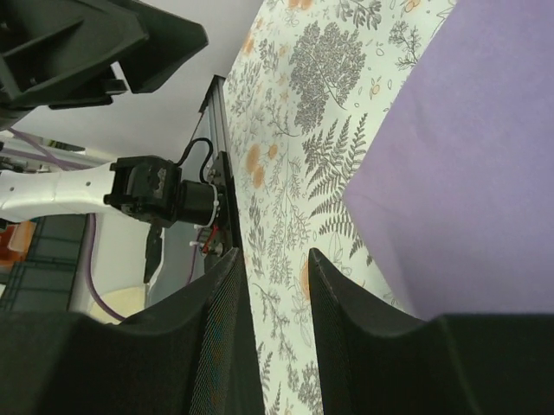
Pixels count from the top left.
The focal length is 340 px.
[request] in the picture how much farther away point 120,236 is than point 184,239
[reply] 69.9 inches
[request] Of point 491,178 and point 351,202, which is a longer way from the camera?
[reply] Point 351,202
[request] How far is point 120,236 located from point 184,239?
[reply] 79.4 inches
